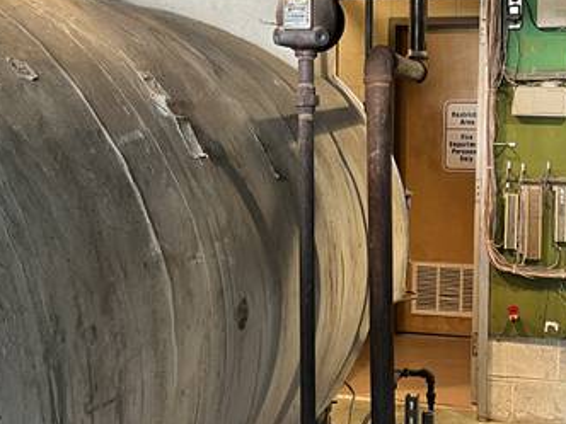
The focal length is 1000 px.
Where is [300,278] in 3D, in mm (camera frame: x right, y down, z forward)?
(32, 115, 1729)

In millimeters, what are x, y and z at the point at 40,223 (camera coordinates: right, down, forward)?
(-252, 13, 1058)

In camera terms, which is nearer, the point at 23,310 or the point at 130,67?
the point at 23,310

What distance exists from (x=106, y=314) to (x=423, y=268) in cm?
495

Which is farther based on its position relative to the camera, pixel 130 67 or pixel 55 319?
pixel 130 67

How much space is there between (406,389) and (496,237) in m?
0.95

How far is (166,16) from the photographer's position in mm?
2175

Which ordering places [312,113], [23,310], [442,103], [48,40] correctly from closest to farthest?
[23,310] < [48,40] < [312,113] < [442,103]

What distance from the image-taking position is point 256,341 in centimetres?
163

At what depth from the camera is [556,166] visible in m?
4.14

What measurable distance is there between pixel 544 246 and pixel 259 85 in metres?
2.43

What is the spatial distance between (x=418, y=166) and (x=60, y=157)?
15.8 ft

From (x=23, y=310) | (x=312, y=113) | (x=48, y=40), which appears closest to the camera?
(x=23, y=310)

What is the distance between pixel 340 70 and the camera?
5.10 m

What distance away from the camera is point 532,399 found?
4.19 m

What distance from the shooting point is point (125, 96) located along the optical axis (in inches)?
55.7

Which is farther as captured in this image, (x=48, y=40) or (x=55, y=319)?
(x=48, y=40)

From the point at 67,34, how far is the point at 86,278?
0.45 m

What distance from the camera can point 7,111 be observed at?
1110mm

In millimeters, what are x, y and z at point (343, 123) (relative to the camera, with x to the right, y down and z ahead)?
(158, -230, 2582)

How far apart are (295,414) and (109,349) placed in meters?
1.00

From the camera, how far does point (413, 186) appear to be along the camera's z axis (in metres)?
5.87

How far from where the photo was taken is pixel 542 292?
4201 millimetres
